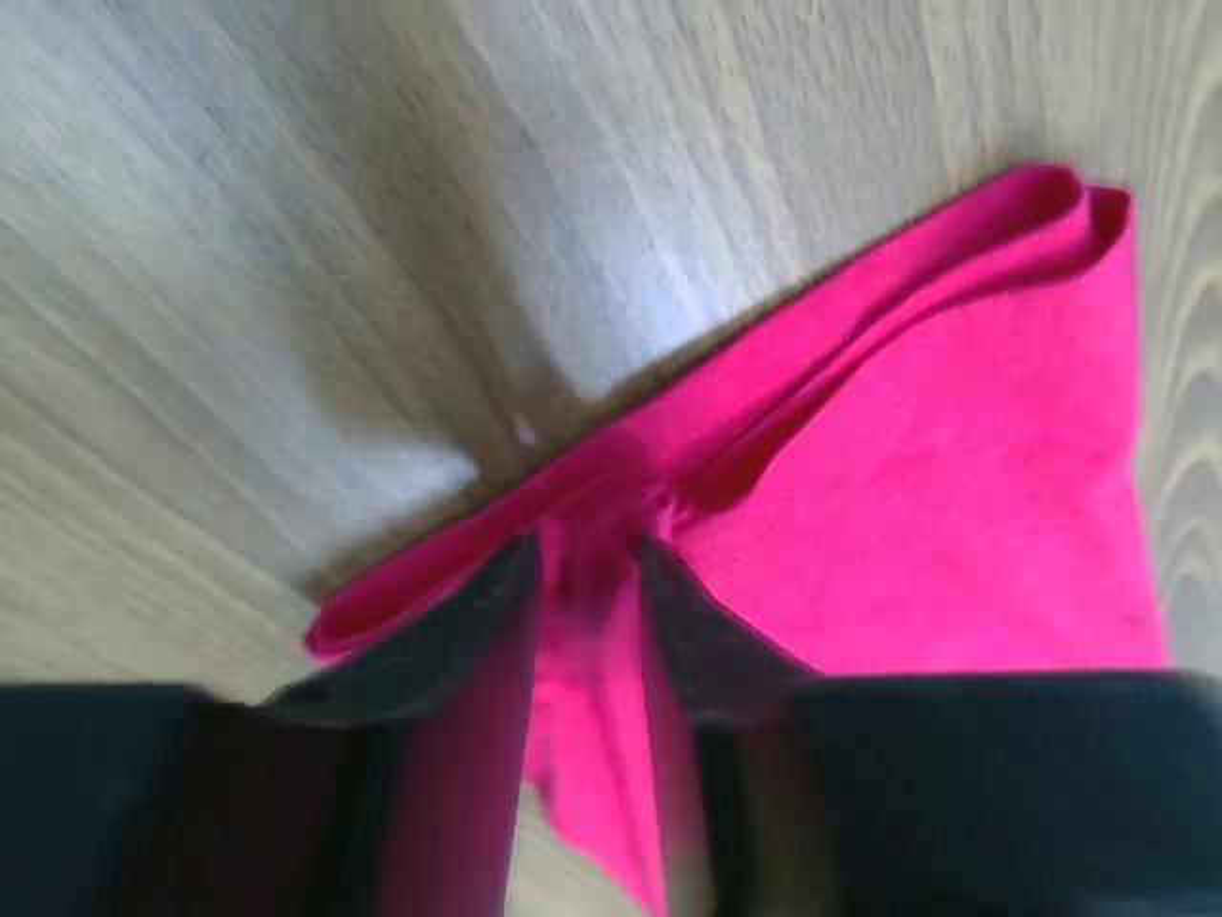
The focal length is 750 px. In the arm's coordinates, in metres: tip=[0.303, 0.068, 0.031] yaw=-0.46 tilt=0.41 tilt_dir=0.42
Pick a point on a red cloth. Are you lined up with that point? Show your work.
Red cloth: at (917, 478)
Going straight down, the gripper lands at: (575, 521)
Offset right in the picture ≈ 0.084 m
Offset up in the picture ≈ -0.004 m
Picture right, in the arm's axes = (cos(yaw), sin(yaw)) = (cos(-0.46), sin(-0.46)) = (0.896, -0.444)
Picture up, in the arm's axes = (-sin(yaw), cos(yaw)) = (0.444, 0.896)
Move = offset right × picture right + offset up × picture up = 0.084 × (0.896, -0.444) + (-0.004) × (0.444, 0.896) = (0.073, -0.041) m
New position = tip + move = (0.303, 0.068) + (0.073, -0.041) = (0.376, 0.027) m
Distance to move = √(0.073² + (-0.041)²) = 0.084 m
Lined up (within 0.02 m)? 0.084 ≥ 0.02, so no
